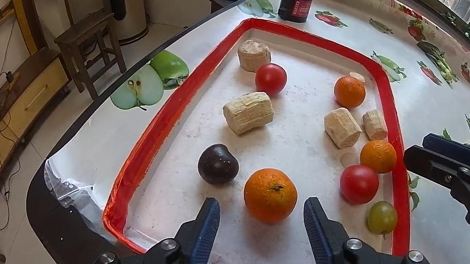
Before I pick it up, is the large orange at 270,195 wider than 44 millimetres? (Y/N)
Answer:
N
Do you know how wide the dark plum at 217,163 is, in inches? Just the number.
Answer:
1.0
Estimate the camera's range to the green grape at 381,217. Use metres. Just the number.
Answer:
0.144
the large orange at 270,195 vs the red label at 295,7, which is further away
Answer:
red label
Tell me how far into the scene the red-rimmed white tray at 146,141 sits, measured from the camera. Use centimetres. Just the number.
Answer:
13.4
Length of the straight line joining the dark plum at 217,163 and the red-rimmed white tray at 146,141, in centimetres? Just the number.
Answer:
5.3
